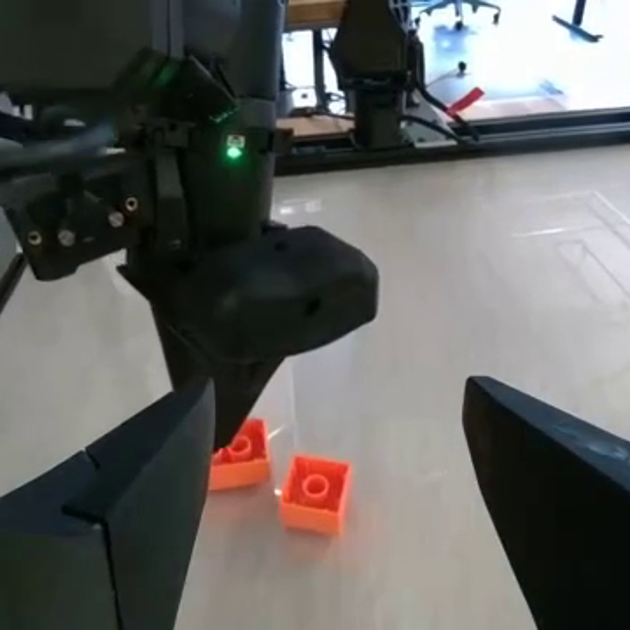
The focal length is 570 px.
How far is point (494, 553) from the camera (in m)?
0.281
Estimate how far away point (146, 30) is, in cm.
14.8
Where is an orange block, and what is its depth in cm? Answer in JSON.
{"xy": [315, 489], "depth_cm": 29.7}
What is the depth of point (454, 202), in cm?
56.6
